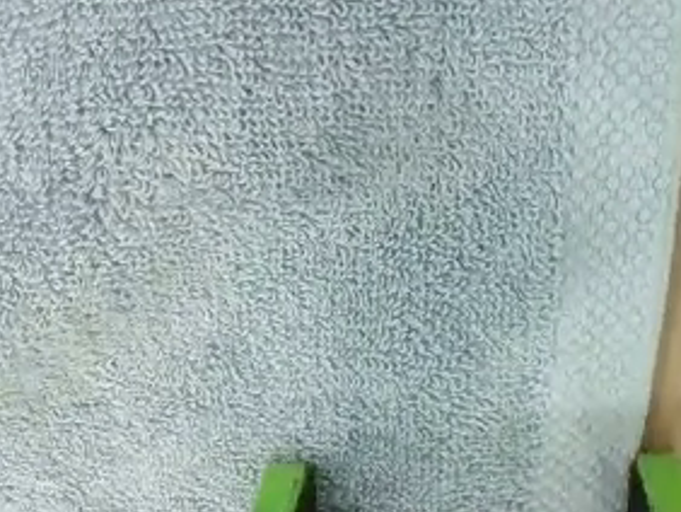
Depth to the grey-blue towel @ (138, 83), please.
About 13.3 centimetres.

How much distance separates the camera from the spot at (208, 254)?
About 14.1 centimetres.

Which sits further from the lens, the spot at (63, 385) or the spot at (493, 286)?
The spot at (63, 385).

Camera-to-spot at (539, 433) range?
About 14.3 centimetres.

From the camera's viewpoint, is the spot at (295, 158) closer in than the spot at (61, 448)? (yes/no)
Yes.

